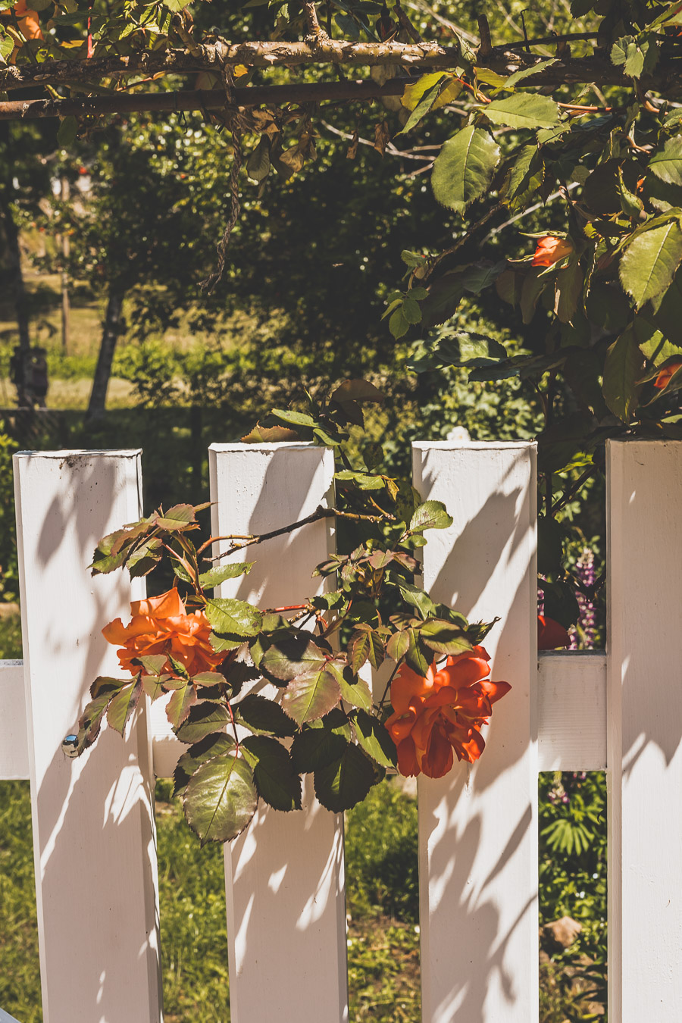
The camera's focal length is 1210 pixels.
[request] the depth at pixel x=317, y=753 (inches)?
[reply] 34.1
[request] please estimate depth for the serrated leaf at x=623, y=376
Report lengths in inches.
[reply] 32.6
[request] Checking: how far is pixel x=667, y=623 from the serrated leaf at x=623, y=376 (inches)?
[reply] 8.8
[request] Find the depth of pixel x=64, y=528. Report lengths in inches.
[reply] 37.3
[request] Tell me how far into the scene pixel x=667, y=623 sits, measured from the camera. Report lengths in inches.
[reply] 37.3
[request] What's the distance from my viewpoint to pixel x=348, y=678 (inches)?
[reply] 33.6
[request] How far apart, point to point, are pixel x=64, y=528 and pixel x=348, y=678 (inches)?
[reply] 10.4
